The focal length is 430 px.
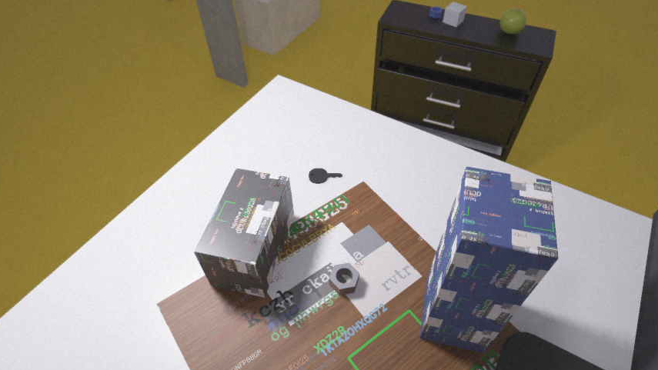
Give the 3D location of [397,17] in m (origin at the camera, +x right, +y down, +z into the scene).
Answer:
(0.232, -0.567, 1.440)

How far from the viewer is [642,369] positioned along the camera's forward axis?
1.090 feet

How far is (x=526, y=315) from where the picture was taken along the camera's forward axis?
48.9cm

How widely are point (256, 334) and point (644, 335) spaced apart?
0.370 m

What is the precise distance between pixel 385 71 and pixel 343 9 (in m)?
1.452

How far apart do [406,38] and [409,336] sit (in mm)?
1154

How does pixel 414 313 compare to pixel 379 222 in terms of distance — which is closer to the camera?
pixel 414 313

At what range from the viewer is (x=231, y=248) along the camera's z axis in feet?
1.505

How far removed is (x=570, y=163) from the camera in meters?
1.872

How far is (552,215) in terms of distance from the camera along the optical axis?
0.327m

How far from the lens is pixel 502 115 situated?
143.8cm

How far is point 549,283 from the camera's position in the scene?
515 millimetres

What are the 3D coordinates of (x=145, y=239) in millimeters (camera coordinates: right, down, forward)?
(-241, 72, 563)

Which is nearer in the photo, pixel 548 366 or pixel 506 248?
pixel 506 248

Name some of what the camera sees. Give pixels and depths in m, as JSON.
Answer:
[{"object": "nut", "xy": [344, 286], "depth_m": 0.496}, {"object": "key", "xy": [321, 175], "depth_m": 0.626}, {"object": "box", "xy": [489, 257], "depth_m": 0.324}]

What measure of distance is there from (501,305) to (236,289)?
29.5cm

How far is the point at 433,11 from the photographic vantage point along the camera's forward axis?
56.03 inches

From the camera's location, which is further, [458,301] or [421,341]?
[421,341]
